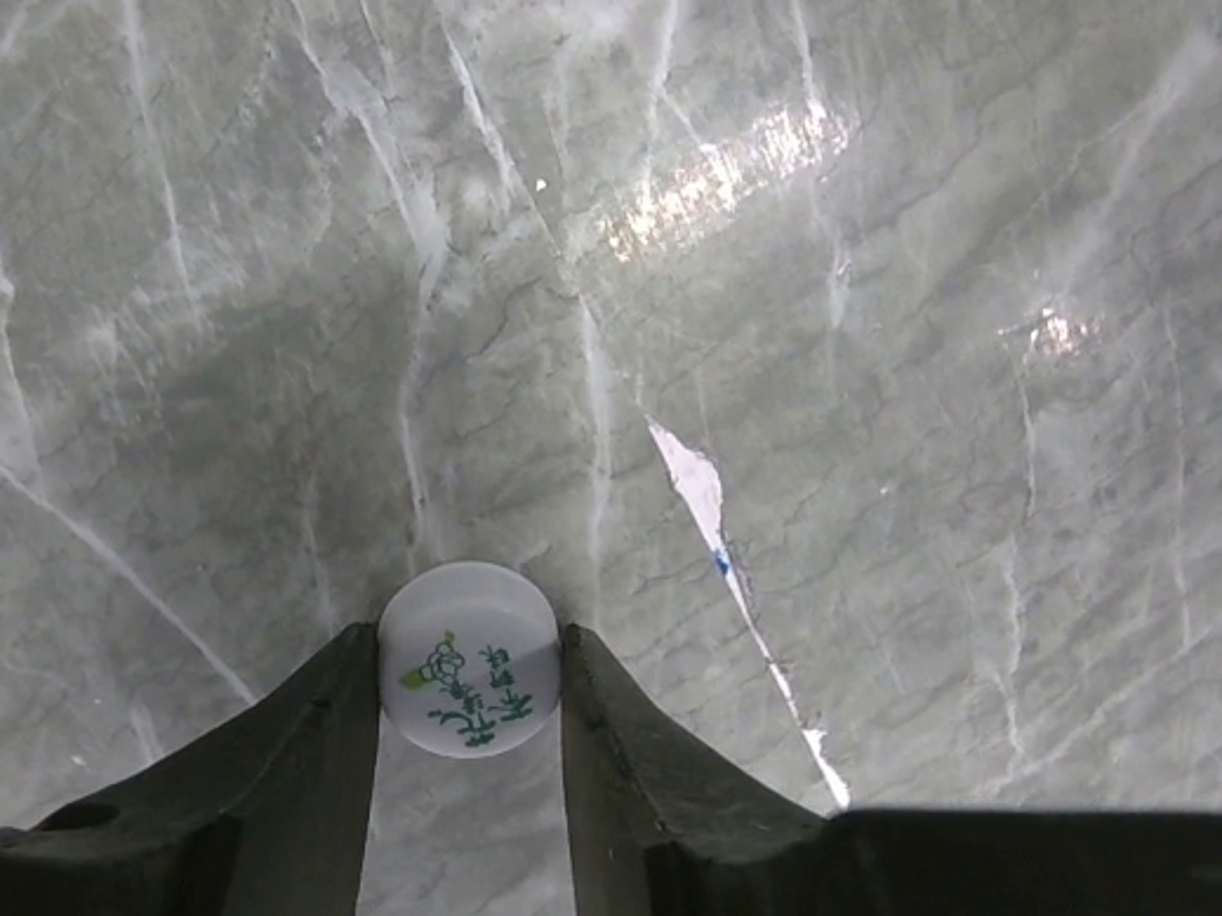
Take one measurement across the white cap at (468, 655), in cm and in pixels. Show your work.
Real span ~ 3.1 cm
Edge pixels: (468, 563), (468, 757)
Span in pixels = 757 - 563 = 194 px
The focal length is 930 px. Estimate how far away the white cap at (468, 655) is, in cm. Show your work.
Distance = focal length * real span / span in pixels = 930 * 3.1 / 194 = 14.9 cm
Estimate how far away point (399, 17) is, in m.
0.115
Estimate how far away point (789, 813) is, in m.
0.077
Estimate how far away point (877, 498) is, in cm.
14.7
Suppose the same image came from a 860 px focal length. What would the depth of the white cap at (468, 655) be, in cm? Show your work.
Distance = focal length * real span / span in pixels = 860 * 3.1 / 194 = 13.7 cm
